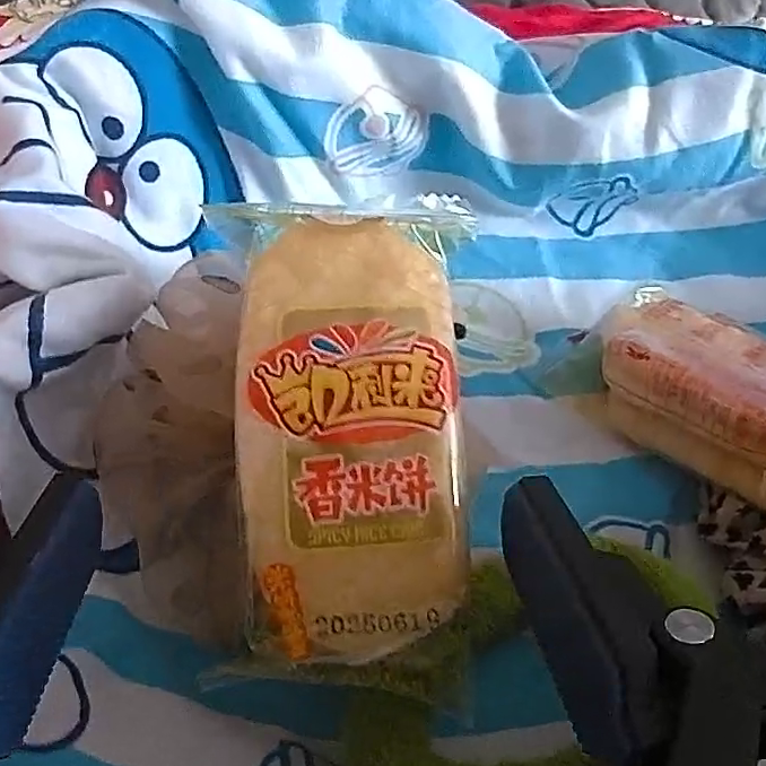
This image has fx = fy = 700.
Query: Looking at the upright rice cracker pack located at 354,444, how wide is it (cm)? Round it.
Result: 4 centimetres
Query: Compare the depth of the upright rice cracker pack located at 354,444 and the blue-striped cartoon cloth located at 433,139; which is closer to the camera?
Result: the upright rice cracker pack
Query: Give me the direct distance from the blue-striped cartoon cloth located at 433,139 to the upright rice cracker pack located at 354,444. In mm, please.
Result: 130 millimetres
